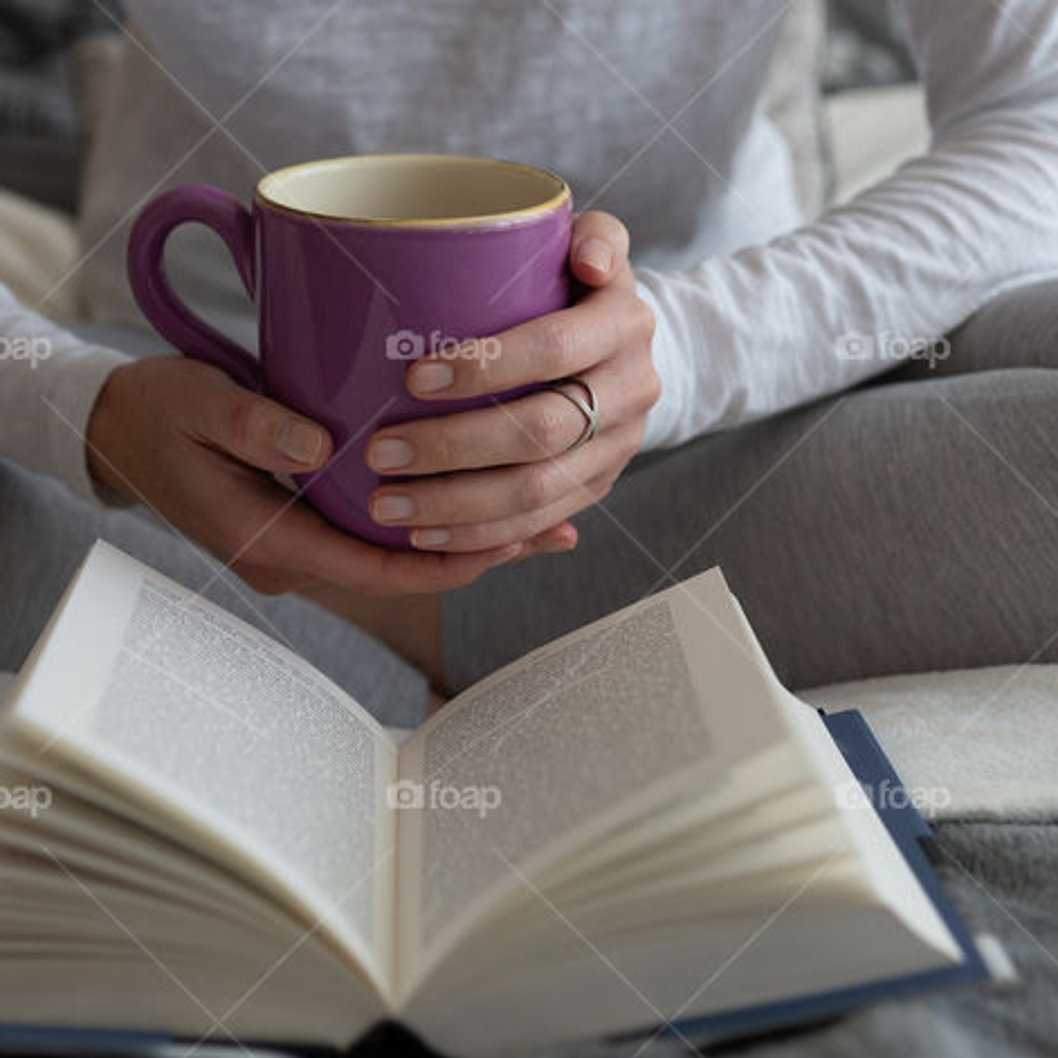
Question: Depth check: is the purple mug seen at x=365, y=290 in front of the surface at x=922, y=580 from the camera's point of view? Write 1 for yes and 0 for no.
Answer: 1

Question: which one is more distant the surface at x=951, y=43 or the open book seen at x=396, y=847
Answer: surface at x=951, y=43

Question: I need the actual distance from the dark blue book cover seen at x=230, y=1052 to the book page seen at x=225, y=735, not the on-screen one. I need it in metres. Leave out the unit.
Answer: 0.077

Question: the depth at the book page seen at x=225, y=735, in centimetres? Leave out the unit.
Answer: 64.6

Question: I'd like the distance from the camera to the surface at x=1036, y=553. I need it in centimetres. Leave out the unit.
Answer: 80.4

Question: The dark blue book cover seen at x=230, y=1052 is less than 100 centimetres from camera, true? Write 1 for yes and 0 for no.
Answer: 1

